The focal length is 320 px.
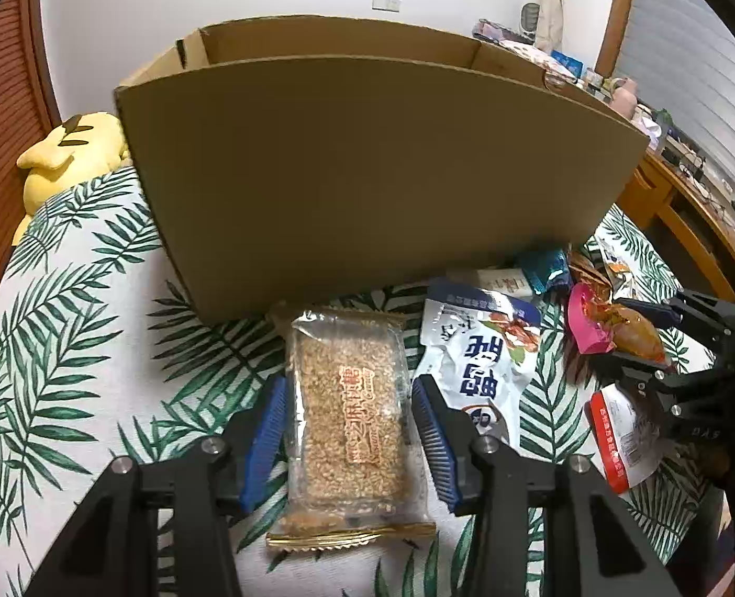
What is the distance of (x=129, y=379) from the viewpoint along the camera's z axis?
125mm

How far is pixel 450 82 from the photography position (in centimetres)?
8.6

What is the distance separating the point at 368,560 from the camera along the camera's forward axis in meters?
0.097

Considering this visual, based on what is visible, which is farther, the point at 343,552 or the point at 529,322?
the point at 529,322

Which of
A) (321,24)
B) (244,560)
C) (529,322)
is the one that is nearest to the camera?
(244,560)

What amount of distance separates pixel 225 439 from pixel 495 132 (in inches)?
5.59

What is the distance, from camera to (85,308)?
0.467ft

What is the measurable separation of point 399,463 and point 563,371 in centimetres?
11.9

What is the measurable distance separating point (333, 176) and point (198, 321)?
105 millimetres

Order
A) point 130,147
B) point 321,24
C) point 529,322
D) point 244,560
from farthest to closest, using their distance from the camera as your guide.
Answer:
point 321,24 > point 529,322 > point 244,560 > point 130,147

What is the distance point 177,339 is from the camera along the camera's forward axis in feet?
0.471

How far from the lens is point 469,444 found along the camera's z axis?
78mm

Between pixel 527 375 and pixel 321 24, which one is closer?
pixel 527 375

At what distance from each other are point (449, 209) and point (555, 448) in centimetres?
13.3

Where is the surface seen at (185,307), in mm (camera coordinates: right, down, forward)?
(-100, 5, 156)

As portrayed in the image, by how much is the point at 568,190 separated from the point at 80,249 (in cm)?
34.1

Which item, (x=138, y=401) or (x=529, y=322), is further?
(x=529, y=322)

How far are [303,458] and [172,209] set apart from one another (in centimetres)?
9.9

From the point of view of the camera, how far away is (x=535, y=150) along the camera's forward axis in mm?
124

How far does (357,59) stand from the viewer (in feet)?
0.237

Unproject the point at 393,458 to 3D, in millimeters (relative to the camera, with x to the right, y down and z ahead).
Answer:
(10, 59, 109)

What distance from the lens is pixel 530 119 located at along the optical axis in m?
0.107

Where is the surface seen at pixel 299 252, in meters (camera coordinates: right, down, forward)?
(-0.028, -0.019, 0.132)
